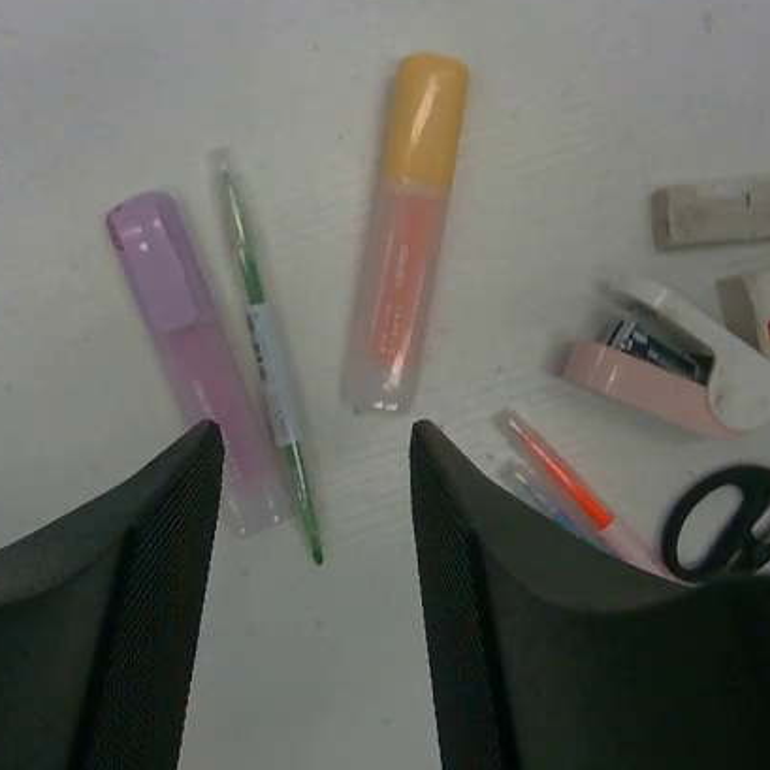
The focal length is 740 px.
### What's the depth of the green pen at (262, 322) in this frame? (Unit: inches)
It's 9.7 inches away.

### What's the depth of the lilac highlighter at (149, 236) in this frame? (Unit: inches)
It's 9.2 inches away.

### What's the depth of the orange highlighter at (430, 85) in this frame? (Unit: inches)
It's 9.2 inches away.

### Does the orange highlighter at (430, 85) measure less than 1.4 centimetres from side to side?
no

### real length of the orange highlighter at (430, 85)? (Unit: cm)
Around 11.6 centimetres long.

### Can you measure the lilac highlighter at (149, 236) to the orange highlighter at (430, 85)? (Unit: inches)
Estimated: 4.0 inches.

